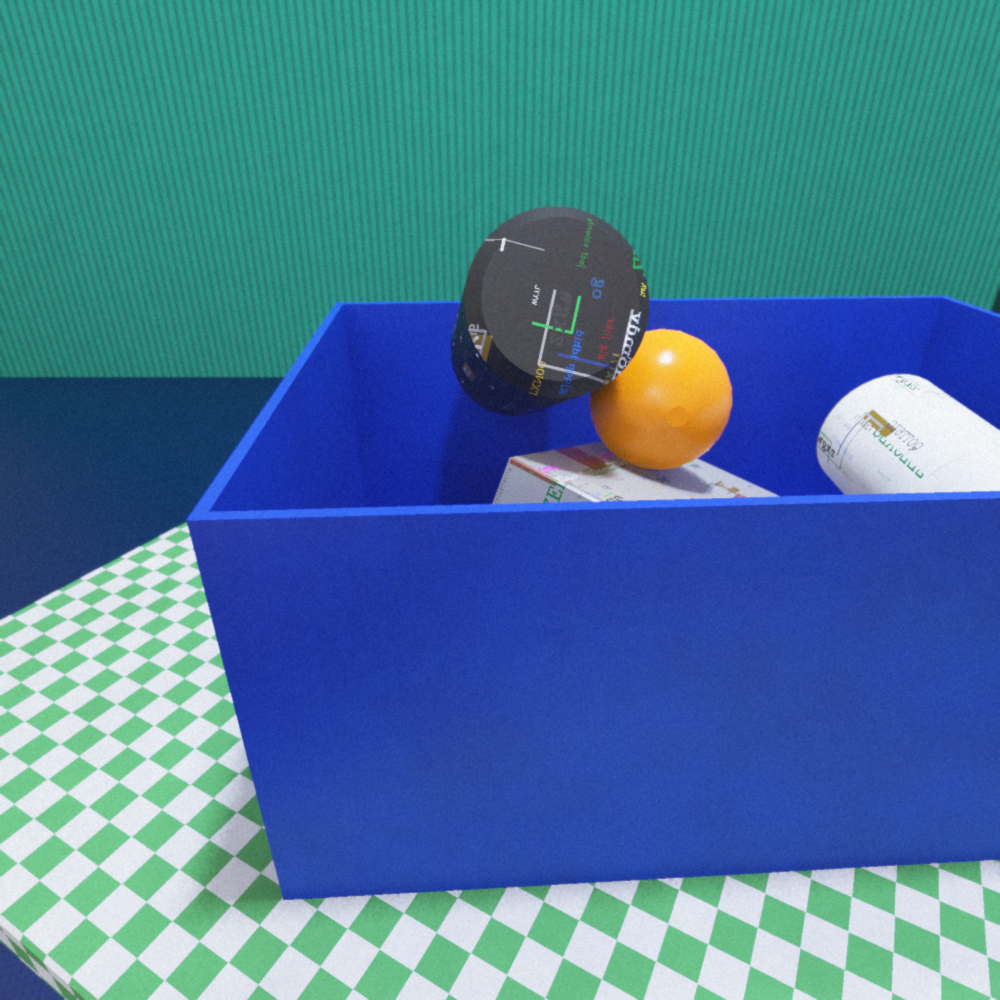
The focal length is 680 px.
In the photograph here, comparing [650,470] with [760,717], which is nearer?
[760,717]

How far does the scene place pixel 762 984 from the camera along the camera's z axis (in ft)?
0.773

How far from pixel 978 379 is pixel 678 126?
2.804 m

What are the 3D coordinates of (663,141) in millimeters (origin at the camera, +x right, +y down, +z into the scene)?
(672, -1473, 2778)

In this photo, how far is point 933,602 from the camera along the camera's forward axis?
20.9cm

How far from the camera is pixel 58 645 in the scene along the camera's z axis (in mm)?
390

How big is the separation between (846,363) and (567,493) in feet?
0.924

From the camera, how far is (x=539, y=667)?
0.212m

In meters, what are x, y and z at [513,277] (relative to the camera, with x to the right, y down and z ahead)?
(0.005, -0.083, 0.253)

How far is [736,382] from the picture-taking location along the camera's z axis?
442 millimetres

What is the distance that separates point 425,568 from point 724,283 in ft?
10.500

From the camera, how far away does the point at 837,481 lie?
13.68 inches

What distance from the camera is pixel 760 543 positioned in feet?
0.637

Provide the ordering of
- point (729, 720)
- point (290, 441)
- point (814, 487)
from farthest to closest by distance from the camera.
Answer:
point (814, 487)
point (290, 441)
point (729, 720)

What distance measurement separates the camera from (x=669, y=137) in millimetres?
2771

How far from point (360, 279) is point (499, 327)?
9.822ft

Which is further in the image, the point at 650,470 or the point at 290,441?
the point at 650,470

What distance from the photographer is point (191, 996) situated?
23.2 centimetres

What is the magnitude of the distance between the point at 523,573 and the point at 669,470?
184 millimetres

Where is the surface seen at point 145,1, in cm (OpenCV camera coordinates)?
(-133.3, -187.4, 254.2)

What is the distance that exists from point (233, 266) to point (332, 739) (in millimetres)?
3200

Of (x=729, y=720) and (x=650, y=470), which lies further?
(x=650, y=470)

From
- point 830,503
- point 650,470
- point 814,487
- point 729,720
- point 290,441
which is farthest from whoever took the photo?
point 814,487
